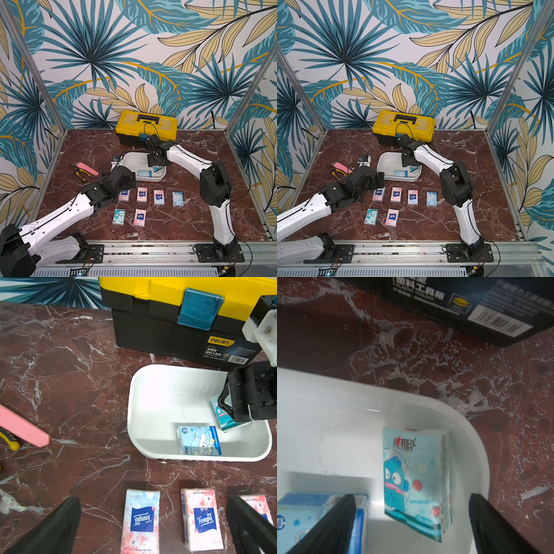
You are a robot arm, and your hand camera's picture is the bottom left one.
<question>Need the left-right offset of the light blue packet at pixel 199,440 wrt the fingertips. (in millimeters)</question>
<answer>right 83 millimeters</answer>
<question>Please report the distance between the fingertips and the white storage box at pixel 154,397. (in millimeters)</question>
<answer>258 millimeters</answer>
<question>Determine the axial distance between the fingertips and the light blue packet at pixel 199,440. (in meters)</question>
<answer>0.167 meters</answer>
